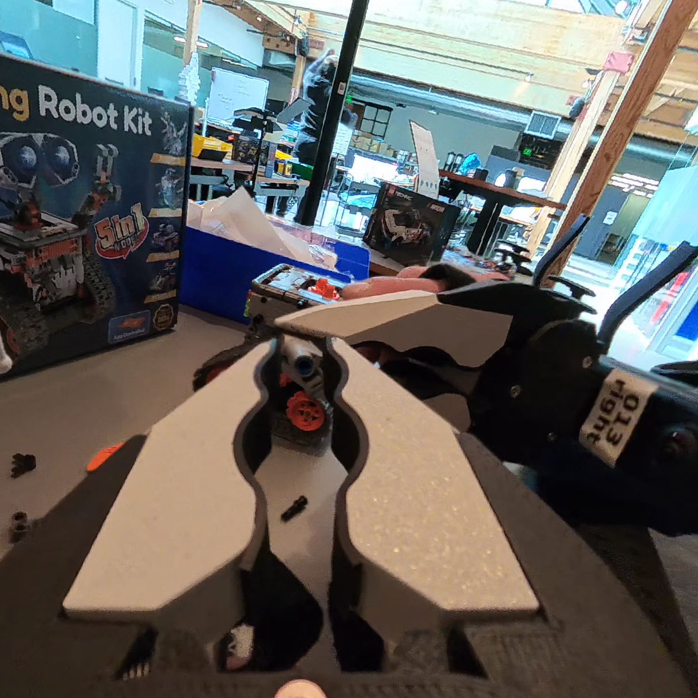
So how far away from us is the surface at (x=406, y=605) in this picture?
63 mm.
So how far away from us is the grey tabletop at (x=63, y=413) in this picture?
334 mm.
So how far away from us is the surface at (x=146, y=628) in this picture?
56 mm.
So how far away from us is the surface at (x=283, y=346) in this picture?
162 mm.
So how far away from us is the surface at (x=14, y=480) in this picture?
263 mm.
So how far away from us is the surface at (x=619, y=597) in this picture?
66 mm.
